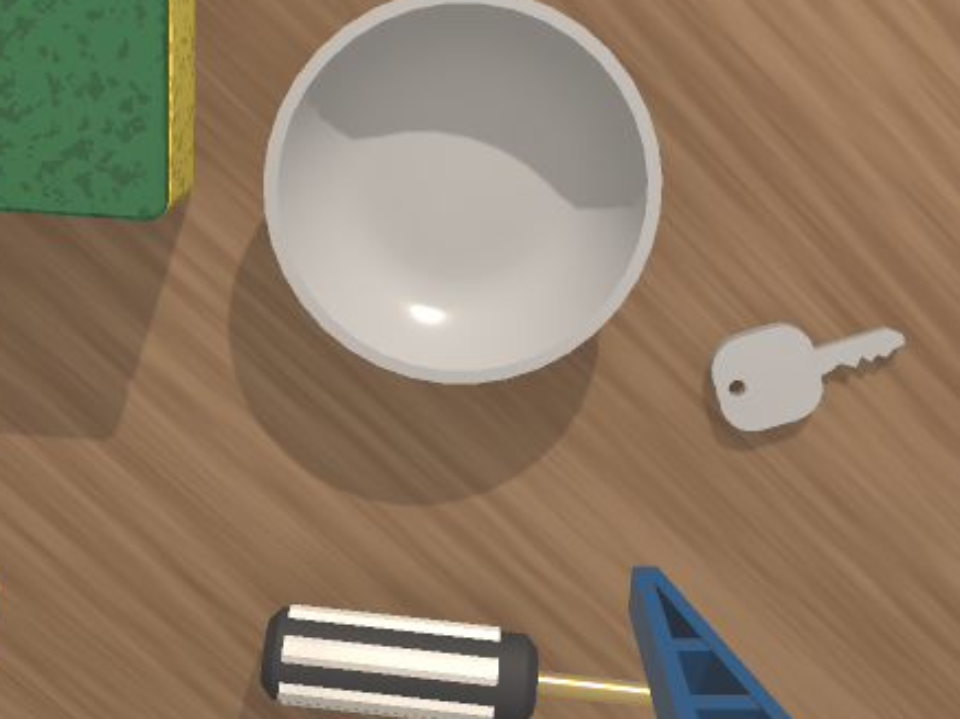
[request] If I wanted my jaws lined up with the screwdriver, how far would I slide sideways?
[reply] Right by 0.015 m.
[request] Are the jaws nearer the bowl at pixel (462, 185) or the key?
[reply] The bowl.
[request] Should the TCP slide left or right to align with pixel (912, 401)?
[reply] Right.
